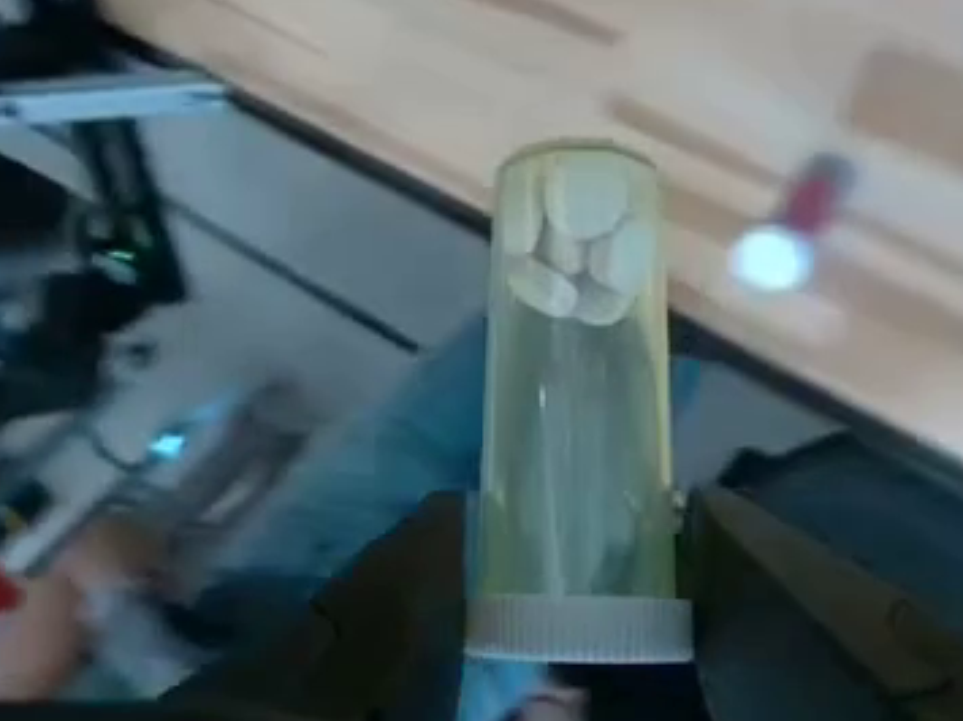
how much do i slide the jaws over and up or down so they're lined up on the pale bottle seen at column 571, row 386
0.001 m to the left, then 0.018 m up
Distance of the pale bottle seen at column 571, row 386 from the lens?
0.105 m
